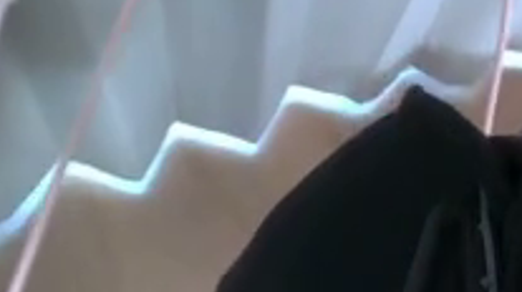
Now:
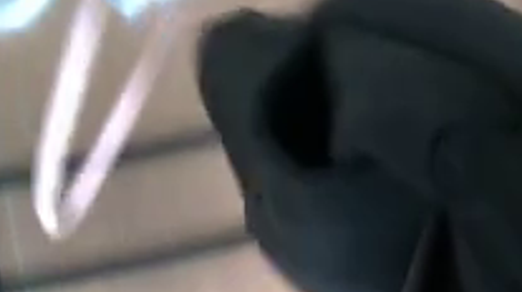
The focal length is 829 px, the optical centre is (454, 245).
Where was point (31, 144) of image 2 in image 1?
out of view
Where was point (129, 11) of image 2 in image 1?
out of view
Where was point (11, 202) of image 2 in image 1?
out of view
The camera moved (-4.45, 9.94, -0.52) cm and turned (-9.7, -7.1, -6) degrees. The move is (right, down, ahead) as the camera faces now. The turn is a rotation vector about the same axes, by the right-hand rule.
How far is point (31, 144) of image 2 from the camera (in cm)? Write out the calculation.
In image 1: out of view, so can't triangulate
Depth ≈ 122.0 cm
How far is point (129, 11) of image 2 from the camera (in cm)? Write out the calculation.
In image 1: out of view, so can't triangulate
Depth ≈ 127.5 cm
